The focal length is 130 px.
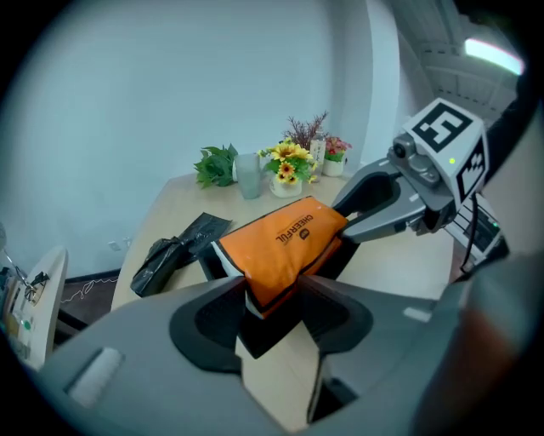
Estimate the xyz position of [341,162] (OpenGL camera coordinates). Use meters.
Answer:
(0.341, 0.259, -0.555)

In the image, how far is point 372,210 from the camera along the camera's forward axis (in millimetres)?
123

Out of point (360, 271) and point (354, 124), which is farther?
point (354, 124)

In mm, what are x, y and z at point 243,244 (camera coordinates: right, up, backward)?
(-24, -26, -109)

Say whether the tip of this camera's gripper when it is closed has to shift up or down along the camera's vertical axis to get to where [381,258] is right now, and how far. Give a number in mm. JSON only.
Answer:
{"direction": "down", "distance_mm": 44}

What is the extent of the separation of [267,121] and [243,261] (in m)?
0.85

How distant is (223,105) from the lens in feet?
1.78

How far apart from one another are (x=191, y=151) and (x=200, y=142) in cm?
6.9

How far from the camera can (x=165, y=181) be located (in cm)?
62.9

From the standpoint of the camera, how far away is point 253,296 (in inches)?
3.51

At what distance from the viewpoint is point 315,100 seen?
0.69m

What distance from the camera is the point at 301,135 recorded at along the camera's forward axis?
48.0cm

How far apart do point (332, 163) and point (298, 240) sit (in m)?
0.58

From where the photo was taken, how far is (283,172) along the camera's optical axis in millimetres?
300

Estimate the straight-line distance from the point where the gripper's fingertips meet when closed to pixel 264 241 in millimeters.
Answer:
33

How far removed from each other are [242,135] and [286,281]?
31.94 inches

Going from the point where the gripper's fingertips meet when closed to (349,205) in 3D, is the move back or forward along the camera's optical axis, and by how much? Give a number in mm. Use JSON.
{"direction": "forward", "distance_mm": 57}

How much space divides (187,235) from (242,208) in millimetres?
170

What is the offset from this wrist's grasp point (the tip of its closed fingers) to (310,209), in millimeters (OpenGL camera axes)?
(39, 61, -41)

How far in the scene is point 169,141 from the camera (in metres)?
0.53

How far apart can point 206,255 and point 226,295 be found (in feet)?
0.30

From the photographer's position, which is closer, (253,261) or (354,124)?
(253,261)

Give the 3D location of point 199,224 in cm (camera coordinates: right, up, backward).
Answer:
(-18.6, -2.4, -30.4)

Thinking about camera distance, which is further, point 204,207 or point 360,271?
point 204,207

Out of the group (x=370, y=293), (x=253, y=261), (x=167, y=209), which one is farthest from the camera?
(x=167, y=209)

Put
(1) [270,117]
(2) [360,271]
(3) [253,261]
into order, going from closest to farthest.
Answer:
(3) [253,261], (2) [360,271], (1) [270,117]

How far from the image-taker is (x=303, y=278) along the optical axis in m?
0.09
